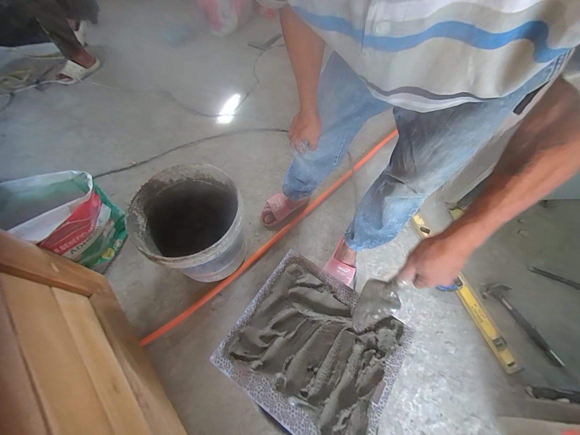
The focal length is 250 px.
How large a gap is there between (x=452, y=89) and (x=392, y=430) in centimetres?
90.0

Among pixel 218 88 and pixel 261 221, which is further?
pixel 218 88

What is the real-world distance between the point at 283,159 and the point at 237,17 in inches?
50.31

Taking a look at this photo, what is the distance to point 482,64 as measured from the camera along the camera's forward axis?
0.212 metres

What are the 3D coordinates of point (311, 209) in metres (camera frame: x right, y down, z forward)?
(0.091, -0.035, 1.045)

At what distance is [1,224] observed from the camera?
1.919ft

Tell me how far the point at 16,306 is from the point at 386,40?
70.9cm

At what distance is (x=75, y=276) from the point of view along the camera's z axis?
2.273 ft

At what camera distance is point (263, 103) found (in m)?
1.395

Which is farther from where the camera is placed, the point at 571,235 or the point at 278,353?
the point at 571,235

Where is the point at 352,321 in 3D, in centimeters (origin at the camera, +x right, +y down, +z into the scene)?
(13.4, 22.3, 53.7)

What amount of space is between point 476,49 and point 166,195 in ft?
2.634

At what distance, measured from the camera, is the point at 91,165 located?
1.064m

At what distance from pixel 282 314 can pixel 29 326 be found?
0.464 meters

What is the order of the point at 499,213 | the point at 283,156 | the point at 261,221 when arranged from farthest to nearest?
the point at 283,156, the point at 261,221, the point at 499,213

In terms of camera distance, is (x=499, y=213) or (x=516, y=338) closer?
(x=499, y=213)

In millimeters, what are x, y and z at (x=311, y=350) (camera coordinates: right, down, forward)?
(45, 278, 525)

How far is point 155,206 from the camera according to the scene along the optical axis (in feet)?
2.537

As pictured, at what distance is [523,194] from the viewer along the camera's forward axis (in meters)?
0.306

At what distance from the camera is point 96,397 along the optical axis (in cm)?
47.6

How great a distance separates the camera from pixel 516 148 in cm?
30.1

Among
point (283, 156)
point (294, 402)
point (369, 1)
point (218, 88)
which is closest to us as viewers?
point (369, 1)

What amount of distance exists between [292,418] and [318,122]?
0.620 meters
